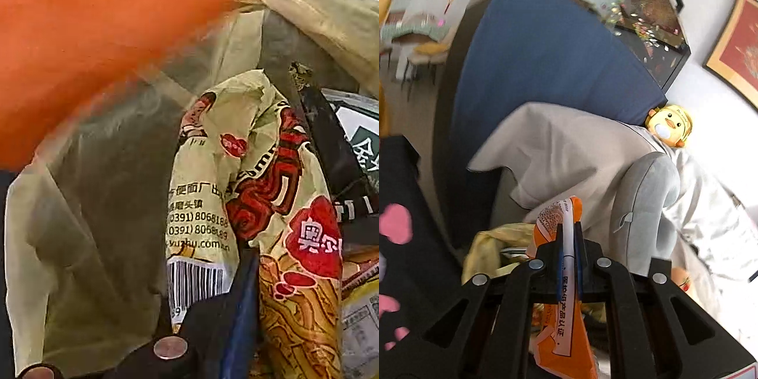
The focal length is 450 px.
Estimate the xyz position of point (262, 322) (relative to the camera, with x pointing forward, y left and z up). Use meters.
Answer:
(0.112, -0.017, -0.035)

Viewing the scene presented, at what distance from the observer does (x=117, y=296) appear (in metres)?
0.184

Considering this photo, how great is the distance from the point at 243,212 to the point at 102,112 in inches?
3.83

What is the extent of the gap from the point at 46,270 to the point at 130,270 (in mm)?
45

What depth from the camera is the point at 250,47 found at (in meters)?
0.206

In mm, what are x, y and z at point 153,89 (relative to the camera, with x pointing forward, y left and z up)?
(206, 18, 45)

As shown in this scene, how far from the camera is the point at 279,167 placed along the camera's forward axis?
13.3cm

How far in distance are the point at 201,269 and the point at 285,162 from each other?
0.042 metres

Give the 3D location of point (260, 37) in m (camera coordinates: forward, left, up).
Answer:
(0.204, -0.032, 0.072)

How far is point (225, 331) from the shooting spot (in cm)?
8.9

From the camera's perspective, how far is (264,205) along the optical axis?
128mm

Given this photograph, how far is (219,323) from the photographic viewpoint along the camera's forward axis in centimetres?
9.2

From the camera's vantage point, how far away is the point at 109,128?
19.7 cm

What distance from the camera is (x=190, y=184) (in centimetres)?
12.9

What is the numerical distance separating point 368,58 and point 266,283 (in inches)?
5.12

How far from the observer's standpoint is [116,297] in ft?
0.602

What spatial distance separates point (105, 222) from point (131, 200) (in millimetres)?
16
